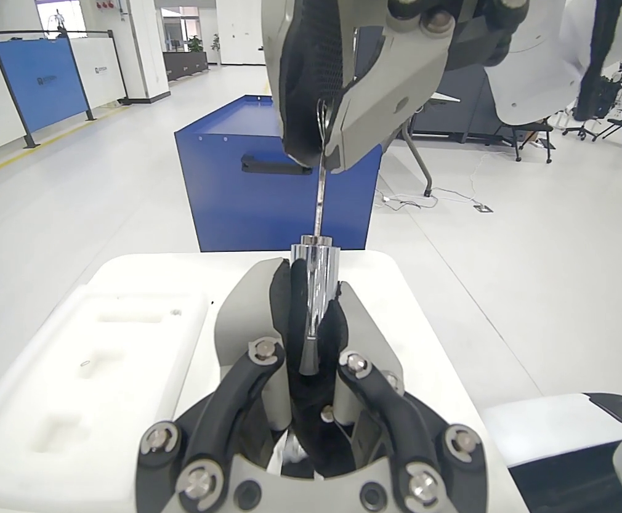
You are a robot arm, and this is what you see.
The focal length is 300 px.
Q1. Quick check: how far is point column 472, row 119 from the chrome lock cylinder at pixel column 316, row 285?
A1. 4.75 meters

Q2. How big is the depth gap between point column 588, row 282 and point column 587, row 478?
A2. 1.14 meters

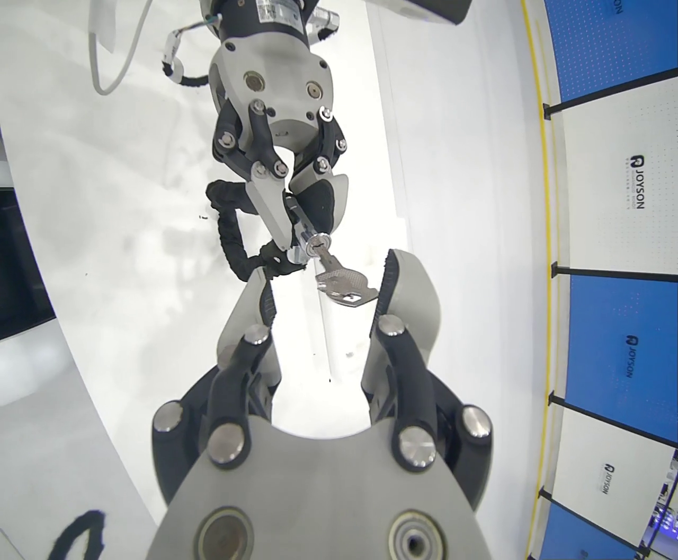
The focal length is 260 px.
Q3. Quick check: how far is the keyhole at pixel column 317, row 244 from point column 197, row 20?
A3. 0.45 meters

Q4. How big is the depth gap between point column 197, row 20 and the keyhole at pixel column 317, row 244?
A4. 0.19 meters

